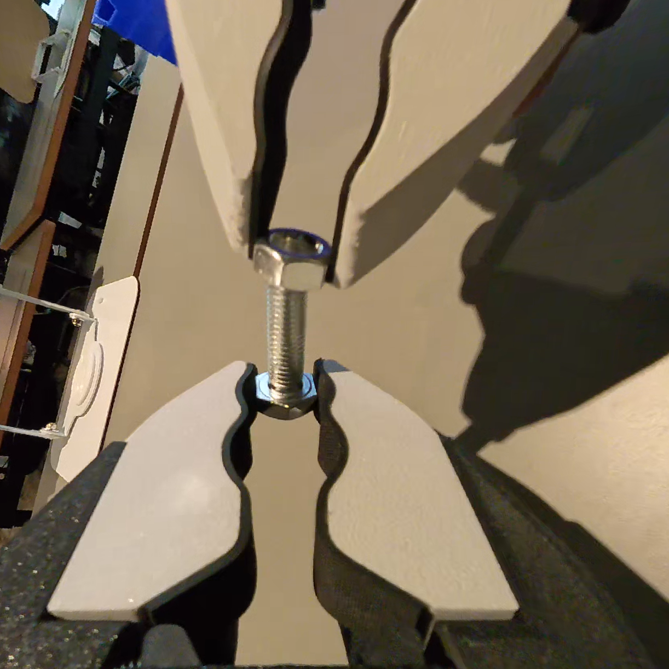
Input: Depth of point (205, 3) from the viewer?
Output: 8.3 centimetres
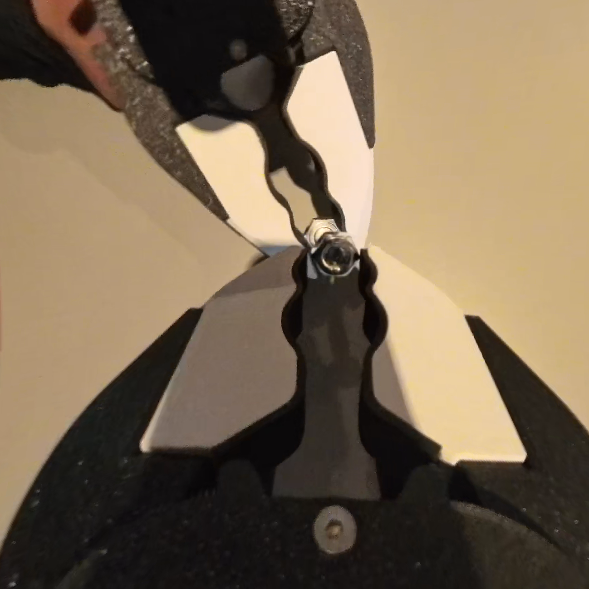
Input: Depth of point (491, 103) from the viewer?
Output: 21.2 centimetres
